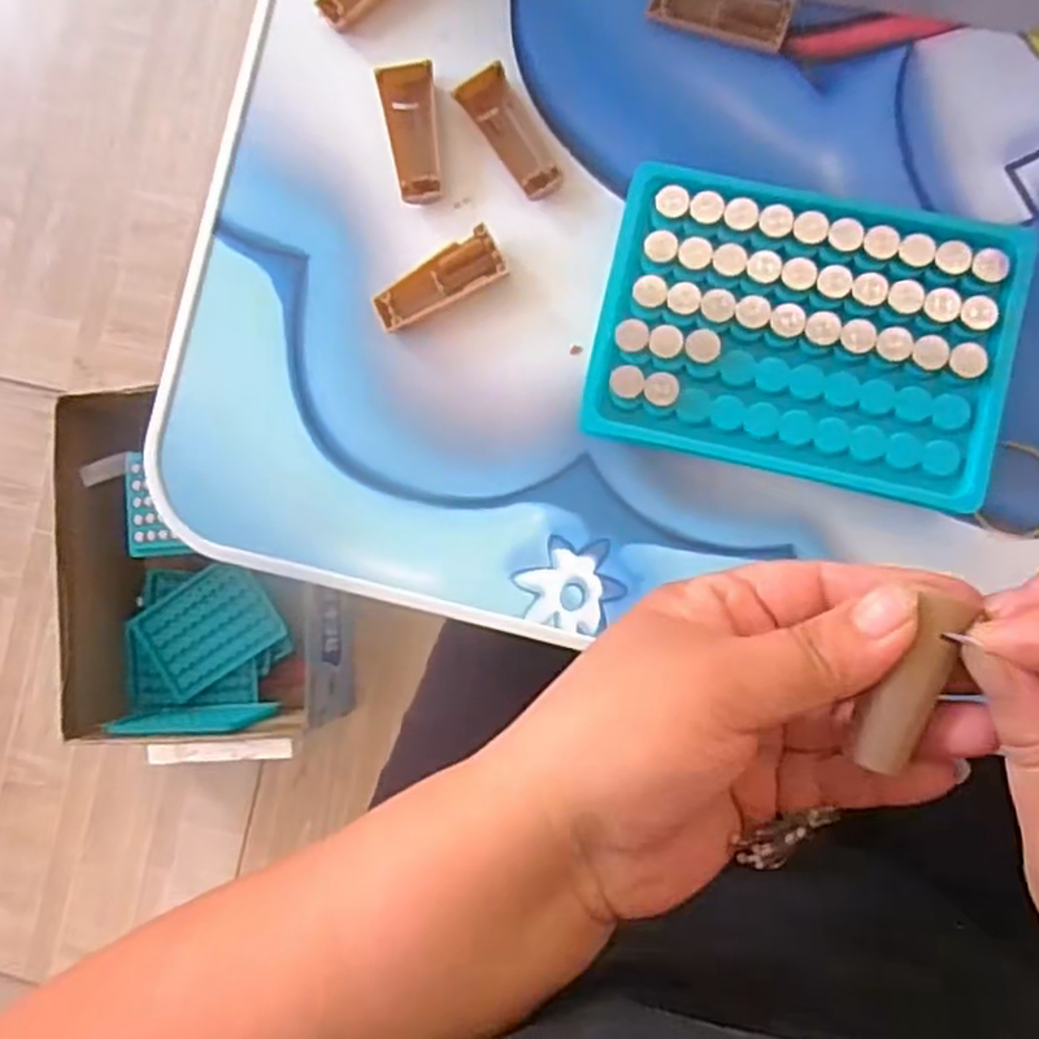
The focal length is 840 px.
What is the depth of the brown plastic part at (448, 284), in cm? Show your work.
Endpoints: (376, 314), (497, 247)
True size ≈ 5.1 cm
Apparent size = √((497 - 376)² + (314 - 247)²) = 138 px
Distance from the camera = focal length · true size / apparent size = 840 · 5.1 / 138 = 31.0 cm
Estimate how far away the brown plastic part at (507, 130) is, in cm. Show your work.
Endpoints: (474, 74), (542, 198)
True size ≈ 5.2 cm
Apparent size = √((542 - 474)² + (198 - 74)²) = 141 px
Distance from the camera = focal length · true size / apparent size = 840 · 5.2 / 141 = 31.0 cm
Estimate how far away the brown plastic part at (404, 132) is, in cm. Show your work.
Endpoints: (402, 63), (421, 204)
True size ≈ 5.3 cm
Apparent size = √((421 - 402)² + (204 - 63)²) = 142 px
Distance from the camera = focal length · true size / apparent size = 840 · 5.3 / 142 = 31.4 cm
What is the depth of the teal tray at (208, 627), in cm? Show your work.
Endpoints: (135, 681), (270, 599)
True size ≈ 15.1 cm
Apparent size = √((270 - 135)² + (681 - 599)²) = 158 px
Distance from the camera = focal length · true size / apparent size = 840 · 15.1 / 158 = 80.3 cm
